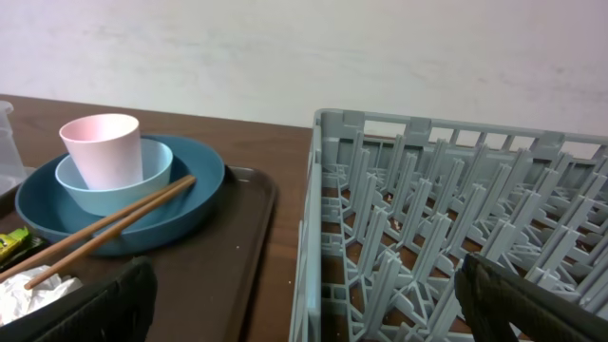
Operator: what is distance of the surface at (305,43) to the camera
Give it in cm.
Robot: 54.6 cm
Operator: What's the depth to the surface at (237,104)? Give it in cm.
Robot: 61.6 cm
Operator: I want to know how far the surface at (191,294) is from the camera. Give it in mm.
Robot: 273 mm
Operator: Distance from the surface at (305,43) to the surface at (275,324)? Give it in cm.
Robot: 45.8 cm
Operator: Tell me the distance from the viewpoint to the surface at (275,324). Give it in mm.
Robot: 258 mm
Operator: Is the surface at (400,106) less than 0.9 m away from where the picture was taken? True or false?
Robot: true
